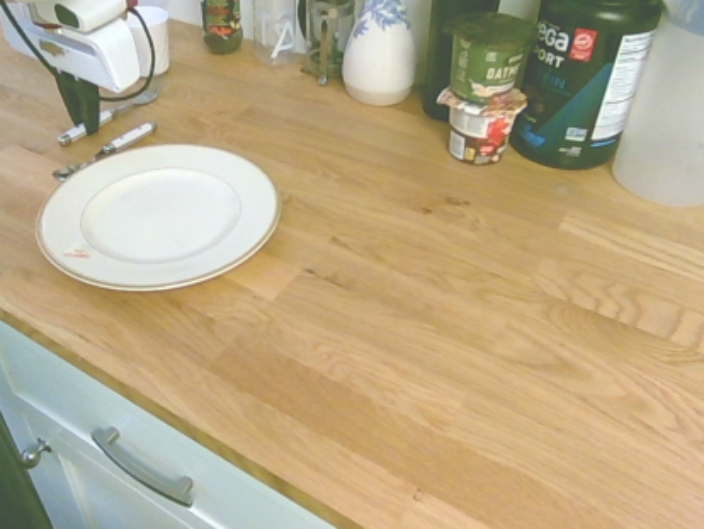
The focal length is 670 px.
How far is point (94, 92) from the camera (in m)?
0.830
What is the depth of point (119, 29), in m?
0.734
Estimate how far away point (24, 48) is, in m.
0.821
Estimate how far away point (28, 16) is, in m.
0.728
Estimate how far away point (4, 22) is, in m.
0.814
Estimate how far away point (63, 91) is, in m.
0.841
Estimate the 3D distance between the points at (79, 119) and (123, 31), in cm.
17.3
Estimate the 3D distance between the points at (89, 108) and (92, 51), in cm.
10.7
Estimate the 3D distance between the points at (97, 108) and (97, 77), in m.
0.093
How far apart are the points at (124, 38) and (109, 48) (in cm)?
2.4
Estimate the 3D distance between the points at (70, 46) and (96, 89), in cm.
7.5
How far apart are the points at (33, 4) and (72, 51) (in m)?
0.068
